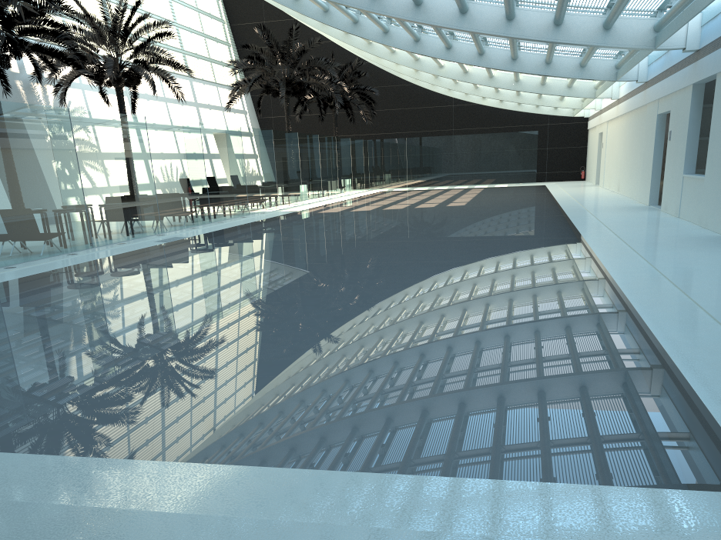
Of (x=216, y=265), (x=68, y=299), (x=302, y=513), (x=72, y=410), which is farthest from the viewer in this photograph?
(x=216, y=265)

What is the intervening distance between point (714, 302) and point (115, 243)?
12.2 meters

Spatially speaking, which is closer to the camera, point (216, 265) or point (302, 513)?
point (302, 513)

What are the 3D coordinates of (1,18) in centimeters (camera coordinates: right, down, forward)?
(-656, -450, 1349)

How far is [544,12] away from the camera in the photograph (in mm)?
14684

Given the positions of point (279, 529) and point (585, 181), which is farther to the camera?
point (585, 181)

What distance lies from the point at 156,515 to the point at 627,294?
230 inches

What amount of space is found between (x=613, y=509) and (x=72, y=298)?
24.7 ft

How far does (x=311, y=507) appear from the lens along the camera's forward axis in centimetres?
280

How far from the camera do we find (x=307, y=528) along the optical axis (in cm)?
257

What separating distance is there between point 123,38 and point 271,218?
7.65 metres

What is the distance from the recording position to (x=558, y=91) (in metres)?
26.3

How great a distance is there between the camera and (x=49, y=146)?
13.2 m

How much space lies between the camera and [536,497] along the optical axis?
2.82 meters

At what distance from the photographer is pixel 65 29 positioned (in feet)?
62.9

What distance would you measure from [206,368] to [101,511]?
2.34m

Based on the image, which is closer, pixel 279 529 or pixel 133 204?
pixel 279 529

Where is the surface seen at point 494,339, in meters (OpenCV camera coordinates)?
(1.12, 0.57, 5.59)

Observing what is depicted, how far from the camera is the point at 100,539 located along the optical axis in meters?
2.57

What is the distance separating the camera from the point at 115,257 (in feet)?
42.0

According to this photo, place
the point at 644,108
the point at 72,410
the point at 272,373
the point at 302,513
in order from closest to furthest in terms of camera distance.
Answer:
the point at 302,513, the point at 72,410, the point at 272,373, the point at 644,108

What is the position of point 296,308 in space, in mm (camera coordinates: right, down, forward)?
(-689, 416, 7260)

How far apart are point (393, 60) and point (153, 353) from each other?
77.3 feet
